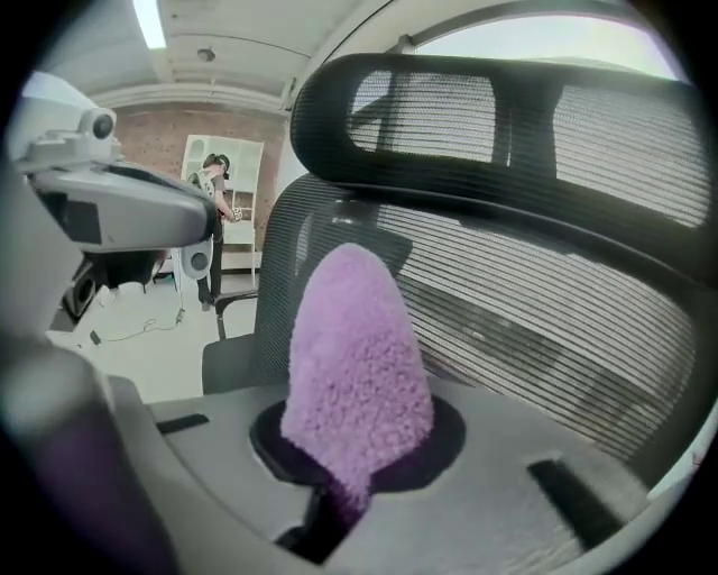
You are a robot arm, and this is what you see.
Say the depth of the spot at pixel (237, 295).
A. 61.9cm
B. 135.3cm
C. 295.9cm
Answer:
A
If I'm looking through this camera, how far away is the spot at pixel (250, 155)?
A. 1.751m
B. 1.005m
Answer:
A
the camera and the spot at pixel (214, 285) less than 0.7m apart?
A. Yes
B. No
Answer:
B
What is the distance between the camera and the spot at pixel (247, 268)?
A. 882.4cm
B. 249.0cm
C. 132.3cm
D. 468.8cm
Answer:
B
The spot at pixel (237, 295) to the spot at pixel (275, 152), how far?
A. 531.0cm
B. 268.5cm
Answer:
B
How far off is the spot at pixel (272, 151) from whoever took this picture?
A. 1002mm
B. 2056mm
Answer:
B
